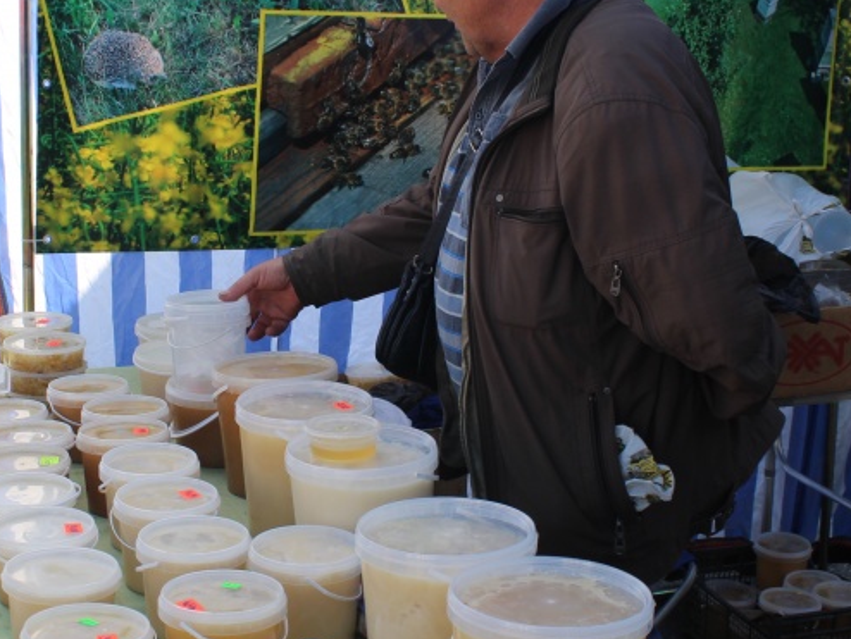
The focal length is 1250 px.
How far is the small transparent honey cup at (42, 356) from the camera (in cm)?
291.2
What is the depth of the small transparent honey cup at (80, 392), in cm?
271.3
